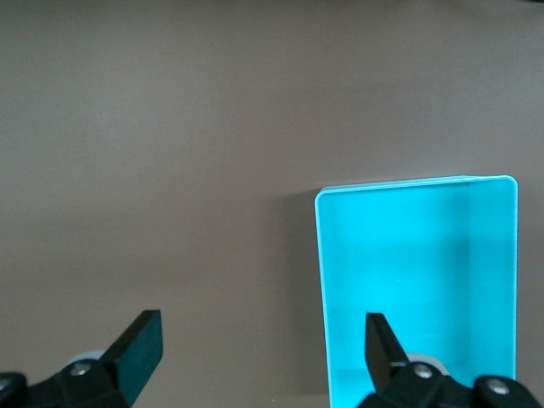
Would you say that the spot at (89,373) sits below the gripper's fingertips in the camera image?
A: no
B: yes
B
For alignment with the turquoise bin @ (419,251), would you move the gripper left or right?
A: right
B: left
A
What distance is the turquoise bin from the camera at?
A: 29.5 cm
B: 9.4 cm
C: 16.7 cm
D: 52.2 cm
D
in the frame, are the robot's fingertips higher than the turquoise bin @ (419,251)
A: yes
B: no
B
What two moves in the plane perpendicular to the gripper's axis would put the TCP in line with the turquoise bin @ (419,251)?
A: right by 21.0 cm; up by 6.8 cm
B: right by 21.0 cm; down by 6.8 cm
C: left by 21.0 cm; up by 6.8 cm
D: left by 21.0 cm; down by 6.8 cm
B
